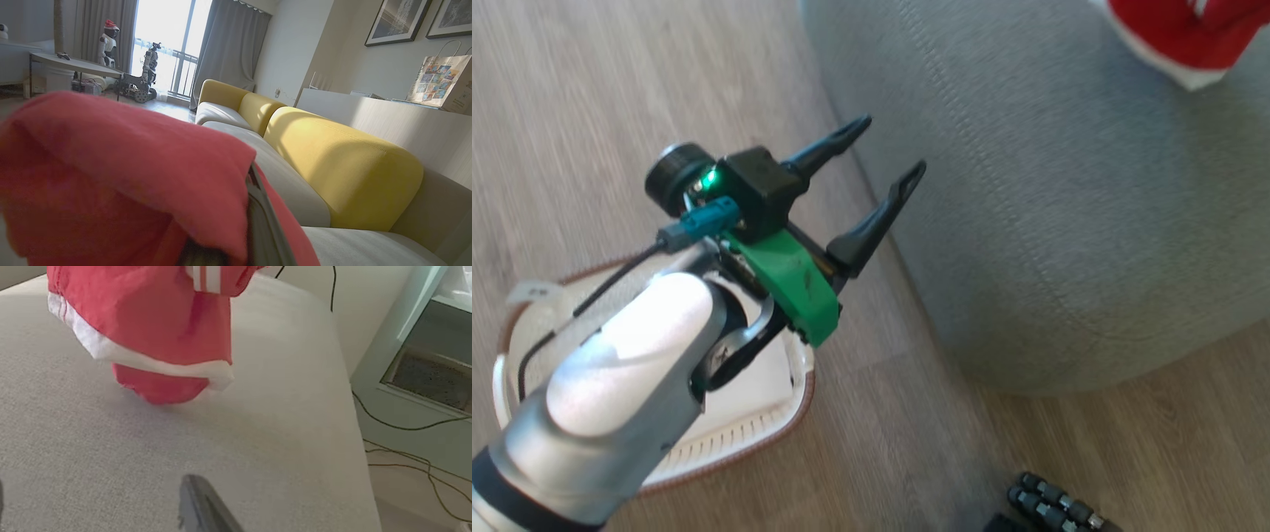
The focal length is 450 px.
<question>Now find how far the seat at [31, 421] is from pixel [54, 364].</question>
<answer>roughly 9.1 cm</answer>
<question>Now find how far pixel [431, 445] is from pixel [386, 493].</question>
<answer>roughly 30.6 cm</answer>
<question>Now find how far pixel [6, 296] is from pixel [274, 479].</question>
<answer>roughly 40.4 cm</answer>
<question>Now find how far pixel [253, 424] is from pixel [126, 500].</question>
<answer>roughly 17.1 cm</answer>
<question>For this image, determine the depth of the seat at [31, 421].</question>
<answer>roughly 32.6 cm</answer>
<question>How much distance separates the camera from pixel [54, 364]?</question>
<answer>roughly 40.2 cm</answer>
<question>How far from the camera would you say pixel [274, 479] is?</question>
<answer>roughly 38.1 cm</answer>
